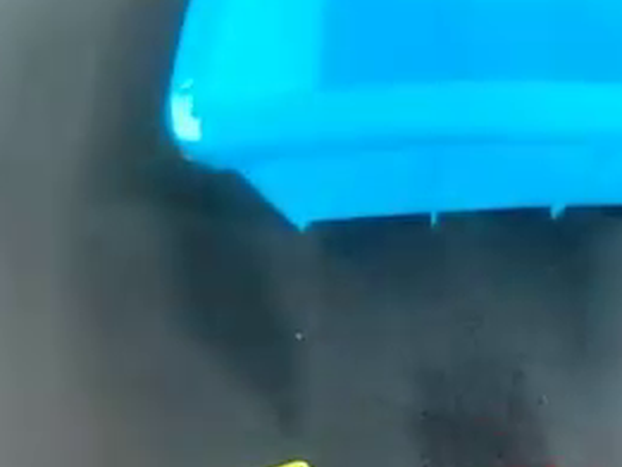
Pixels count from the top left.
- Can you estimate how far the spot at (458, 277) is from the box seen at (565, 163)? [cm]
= 5.0
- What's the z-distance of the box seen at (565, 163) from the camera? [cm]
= 9.1
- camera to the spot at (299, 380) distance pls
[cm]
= 13.6
